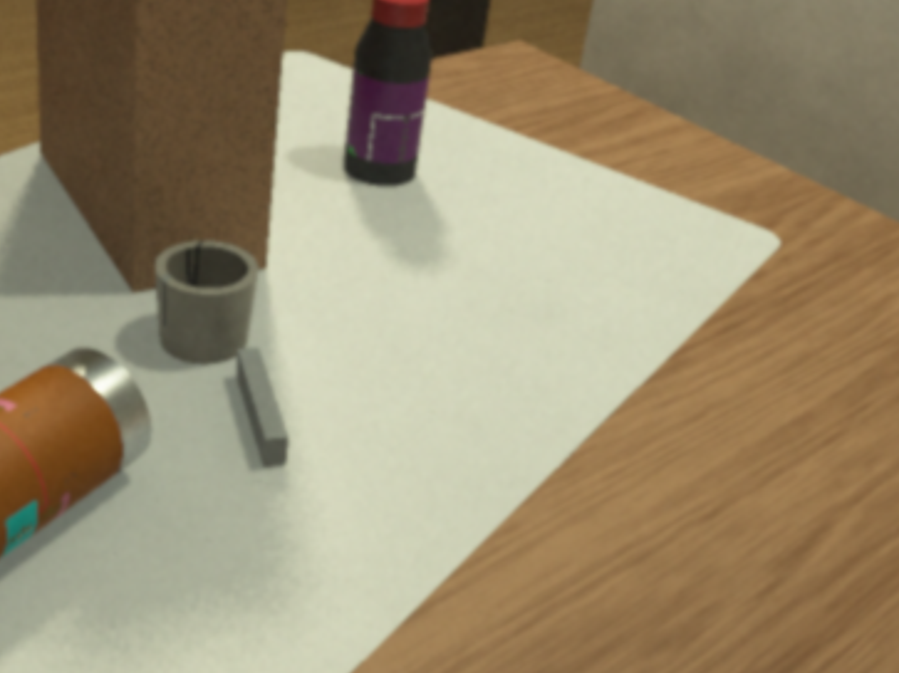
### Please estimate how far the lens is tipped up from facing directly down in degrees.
57

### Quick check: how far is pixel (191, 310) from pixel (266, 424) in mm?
66

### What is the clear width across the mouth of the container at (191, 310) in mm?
35

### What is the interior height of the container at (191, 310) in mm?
35

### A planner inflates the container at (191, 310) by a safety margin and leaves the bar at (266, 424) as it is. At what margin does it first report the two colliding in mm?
10

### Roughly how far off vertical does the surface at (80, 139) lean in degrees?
0

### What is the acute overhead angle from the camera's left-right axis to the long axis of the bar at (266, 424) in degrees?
72

